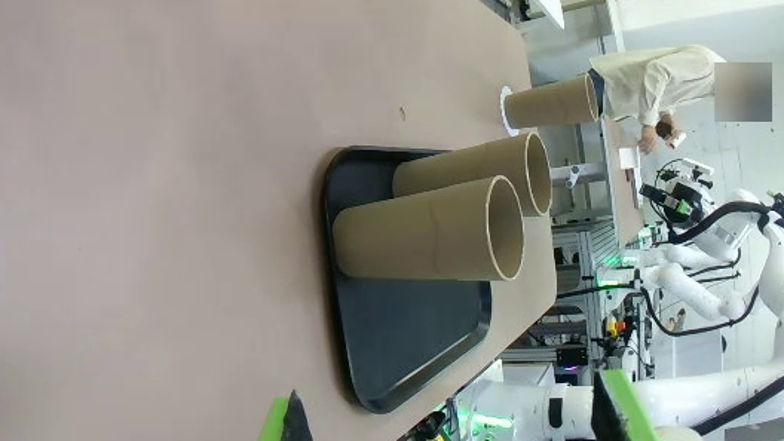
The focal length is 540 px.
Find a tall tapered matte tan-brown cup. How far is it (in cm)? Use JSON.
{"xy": [459, 232], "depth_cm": 41.0}
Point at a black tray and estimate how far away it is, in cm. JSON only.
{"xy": [403, 328], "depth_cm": 56.9}
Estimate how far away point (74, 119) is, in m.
0.263
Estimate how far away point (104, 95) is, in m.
0.284
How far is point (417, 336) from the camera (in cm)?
59.3
